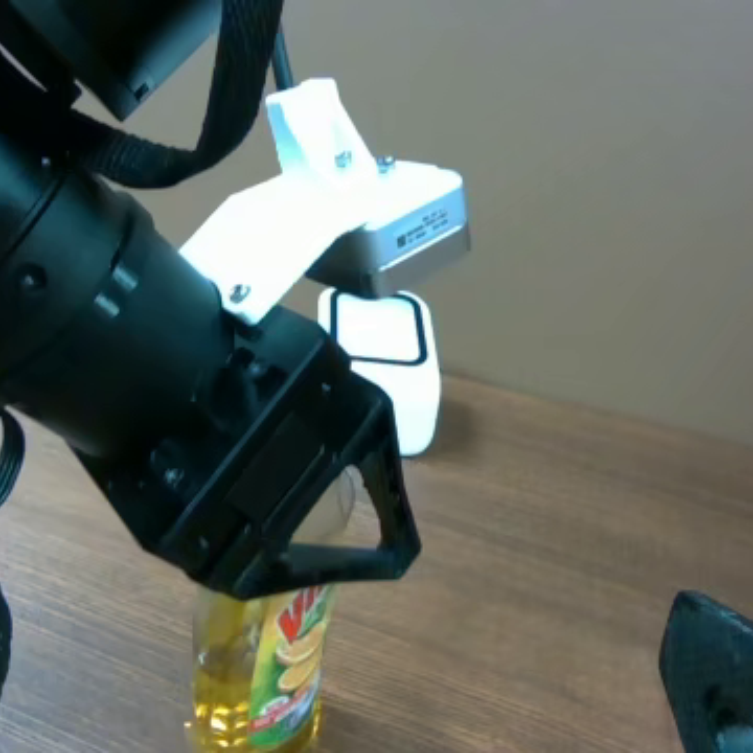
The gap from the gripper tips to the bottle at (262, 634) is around 14.0 cm.
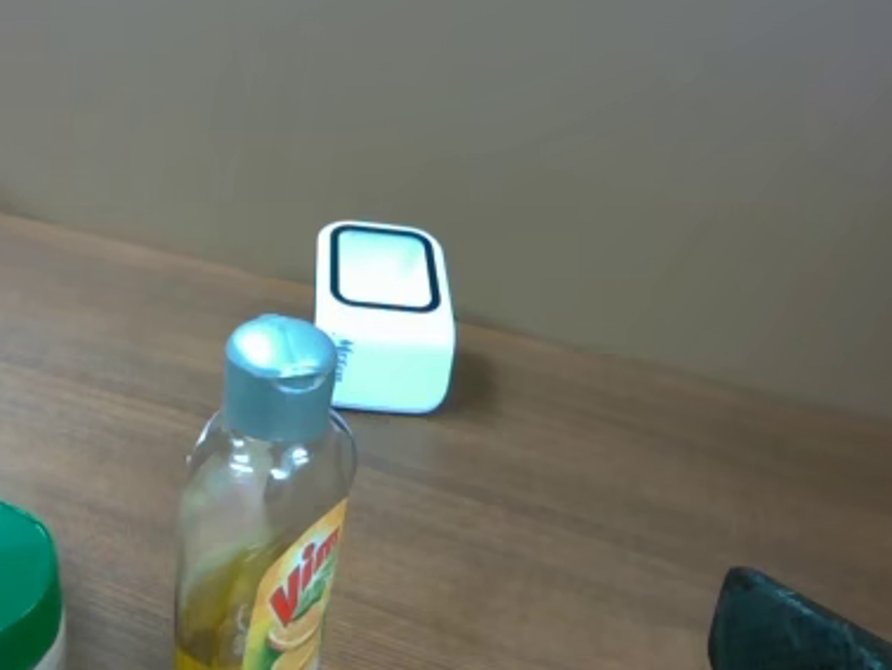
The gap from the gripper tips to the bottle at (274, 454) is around 11.7 cm.
